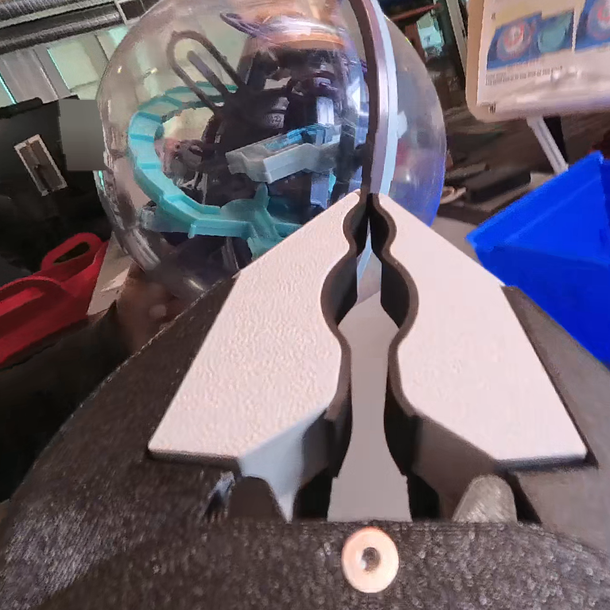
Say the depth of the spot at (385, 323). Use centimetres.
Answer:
51.9 cm
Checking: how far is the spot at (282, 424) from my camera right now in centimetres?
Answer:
7.2 cm
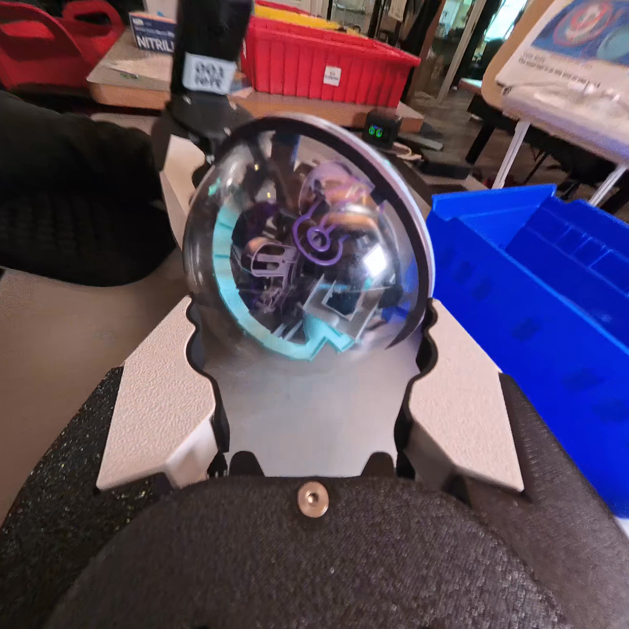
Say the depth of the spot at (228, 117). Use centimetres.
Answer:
23.3 cm
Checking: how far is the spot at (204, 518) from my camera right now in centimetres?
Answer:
4.7 cm
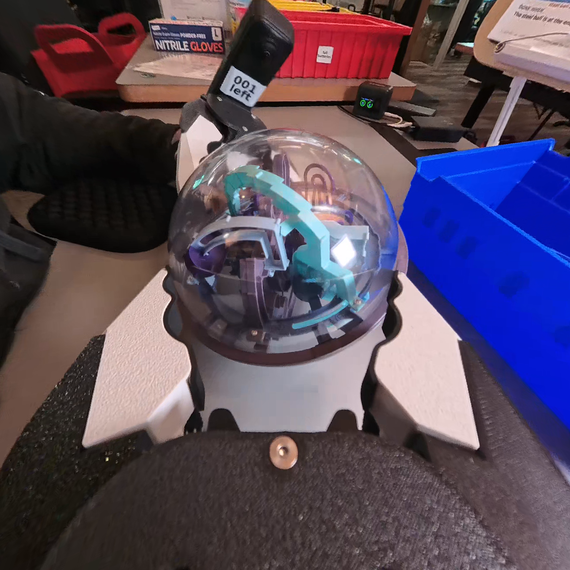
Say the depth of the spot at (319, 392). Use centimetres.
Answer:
19.6 cm
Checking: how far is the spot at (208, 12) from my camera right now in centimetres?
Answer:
81.8 cm
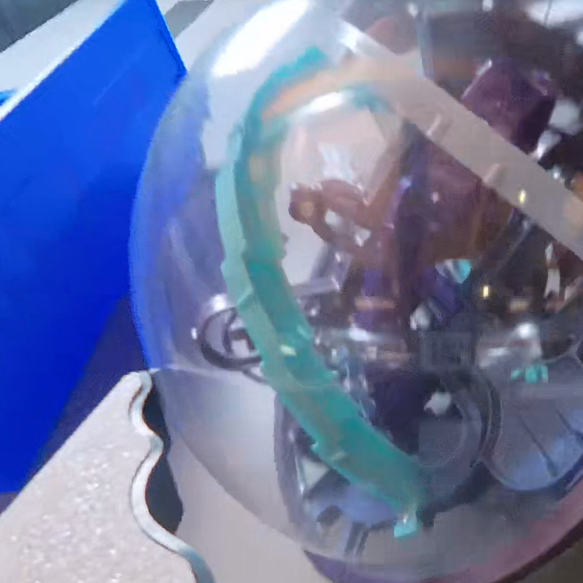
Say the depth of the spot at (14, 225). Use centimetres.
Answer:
28.0 cm
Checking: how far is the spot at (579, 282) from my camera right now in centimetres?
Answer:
9.8 cm
